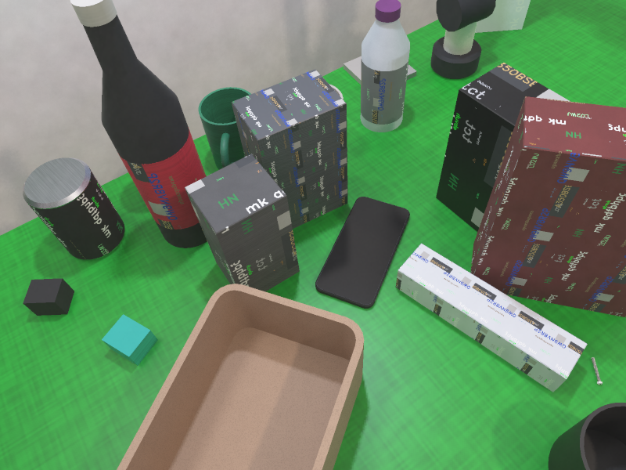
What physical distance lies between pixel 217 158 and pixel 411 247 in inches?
10.99

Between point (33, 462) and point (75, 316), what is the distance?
0.506 ft

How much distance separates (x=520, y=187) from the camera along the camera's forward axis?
41.4 centimetres

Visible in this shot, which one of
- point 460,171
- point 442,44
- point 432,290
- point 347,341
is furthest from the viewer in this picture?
point 442,44

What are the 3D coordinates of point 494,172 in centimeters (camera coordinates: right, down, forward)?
(18.9, -6.5, 51.8)

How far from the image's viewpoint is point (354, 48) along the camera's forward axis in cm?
124.8

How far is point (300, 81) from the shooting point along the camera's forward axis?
20.90 inches

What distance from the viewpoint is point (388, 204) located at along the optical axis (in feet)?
2.043

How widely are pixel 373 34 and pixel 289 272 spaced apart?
0.306 metres

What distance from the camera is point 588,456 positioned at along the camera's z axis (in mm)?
448

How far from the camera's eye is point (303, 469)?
458 millimetres

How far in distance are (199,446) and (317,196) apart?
298 millimetres

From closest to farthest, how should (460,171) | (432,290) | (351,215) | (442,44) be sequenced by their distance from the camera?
(432,290) → (460,171) → (351,215) → (442,44)

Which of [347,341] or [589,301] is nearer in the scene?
[347,341]

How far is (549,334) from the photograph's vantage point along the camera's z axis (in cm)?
48.0

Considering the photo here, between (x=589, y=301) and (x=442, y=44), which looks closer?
(x=589, y=301)

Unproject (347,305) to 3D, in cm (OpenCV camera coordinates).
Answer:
(3.8, 7.8, 55.6)

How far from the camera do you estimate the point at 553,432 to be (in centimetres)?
46.5

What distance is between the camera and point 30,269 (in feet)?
2.010

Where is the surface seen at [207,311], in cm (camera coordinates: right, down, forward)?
(-9.8, 7.1, 46.5)

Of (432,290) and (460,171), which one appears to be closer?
(432,290)

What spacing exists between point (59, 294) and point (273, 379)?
0.858 feet

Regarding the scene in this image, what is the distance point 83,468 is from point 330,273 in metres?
0.314
